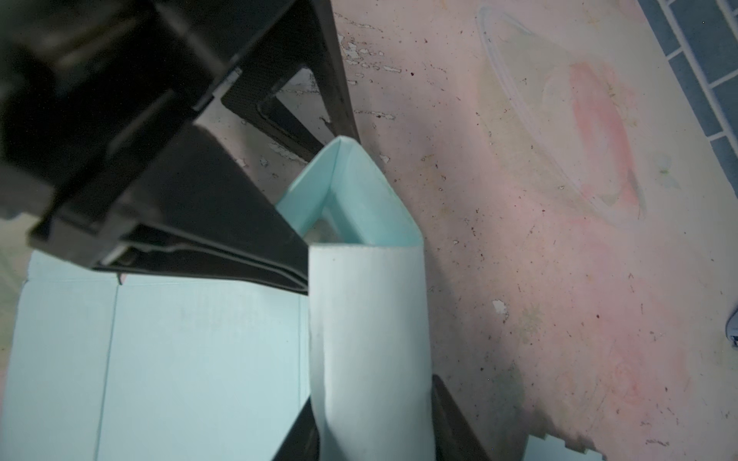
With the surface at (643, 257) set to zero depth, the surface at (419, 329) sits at -0.190 m.
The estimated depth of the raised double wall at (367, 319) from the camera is 0.079 m.
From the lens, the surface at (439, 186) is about 0.221 m away.
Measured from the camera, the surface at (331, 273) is 0.079 m away.
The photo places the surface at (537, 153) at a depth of 0.260 m.
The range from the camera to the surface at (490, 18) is 0.280 m.
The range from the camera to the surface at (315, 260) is 0.078 m.
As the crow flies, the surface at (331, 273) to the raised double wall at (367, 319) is 0.017 m.
